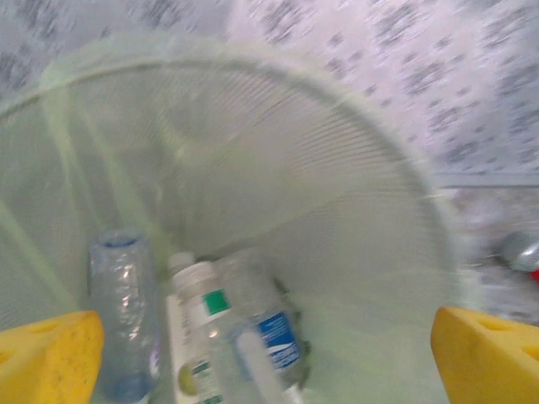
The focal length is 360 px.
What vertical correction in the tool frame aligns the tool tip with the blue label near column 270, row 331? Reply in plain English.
Offset is 19.1 cm down.
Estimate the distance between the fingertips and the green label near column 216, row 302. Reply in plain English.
Around 24.5 cm, I'd say.
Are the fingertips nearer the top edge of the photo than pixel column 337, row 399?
Yes.
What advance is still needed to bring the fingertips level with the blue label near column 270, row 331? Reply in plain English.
It's 18.0 cm.
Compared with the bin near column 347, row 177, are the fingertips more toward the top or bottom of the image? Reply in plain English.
The fingertips are closer to the bottom edge than the bin near column 347, row 177.
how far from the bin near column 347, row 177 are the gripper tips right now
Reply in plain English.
14.1 cm.
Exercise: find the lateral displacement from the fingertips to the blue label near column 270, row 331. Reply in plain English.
Maybe 0.6 cm to the right.
